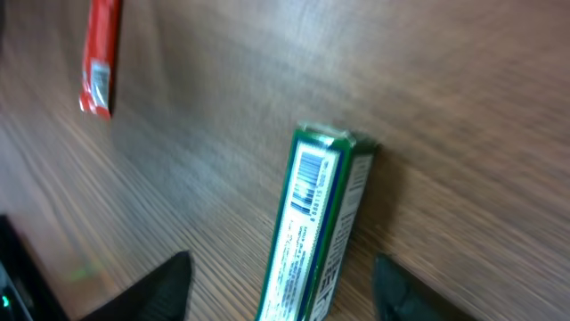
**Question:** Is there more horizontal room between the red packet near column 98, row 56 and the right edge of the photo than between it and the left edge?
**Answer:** yes

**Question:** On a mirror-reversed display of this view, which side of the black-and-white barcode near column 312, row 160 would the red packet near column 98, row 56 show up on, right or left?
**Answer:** right

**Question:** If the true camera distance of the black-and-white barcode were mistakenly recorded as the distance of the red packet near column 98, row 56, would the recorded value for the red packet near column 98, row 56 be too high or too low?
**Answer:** too low

